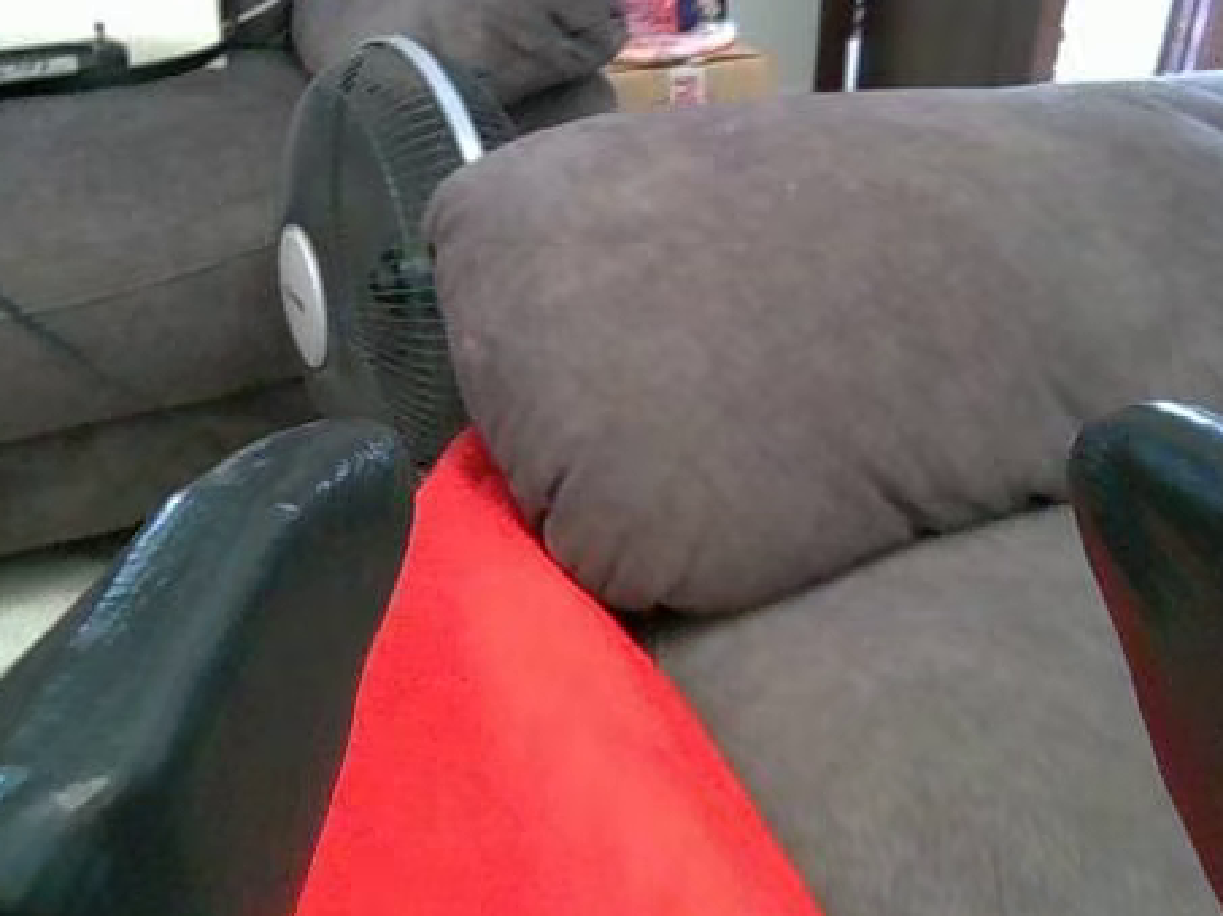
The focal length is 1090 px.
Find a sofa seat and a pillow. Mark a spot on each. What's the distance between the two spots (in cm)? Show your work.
Sofa seat: at (117, 209), depth ~ 90.6 cm
Pillow: at (500, 6), depth ~ 93.9 cm
Difference across the image ~ 36.3 cm
Depth difference = 93.9 - 90.6 = 3.3 cm
Straight-line distance = sqrt(difference across the image**2 + depth difference**2) = sqrt(36.3**2 + 3.3**2) = 36.4 cm
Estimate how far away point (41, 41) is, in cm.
108.0
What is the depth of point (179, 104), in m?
1.013
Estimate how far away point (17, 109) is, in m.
0.978
